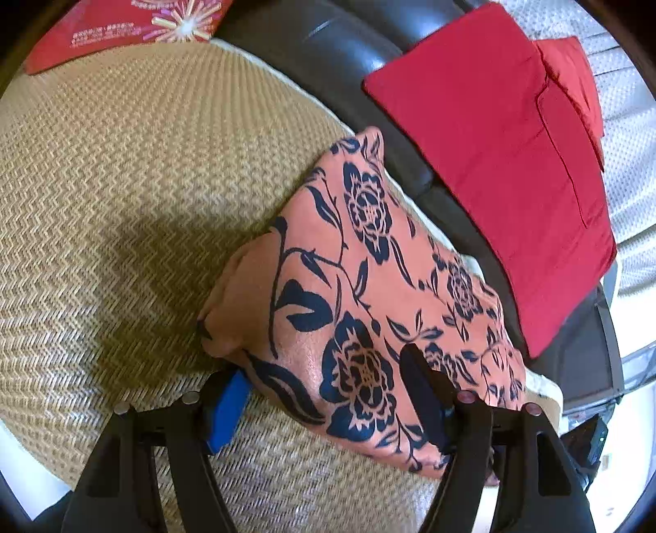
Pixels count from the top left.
Question: how far between the woven straw mat at (123, 205) and the red cloth at (492, 143)
Answer: 22 inches

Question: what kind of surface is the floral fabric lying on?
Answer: tan woven straw mat

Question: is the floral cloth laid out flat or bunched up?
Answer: It's bunched up and wrinkled, not laid flat.

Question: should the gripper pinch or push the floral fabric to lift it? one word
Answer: Pinch

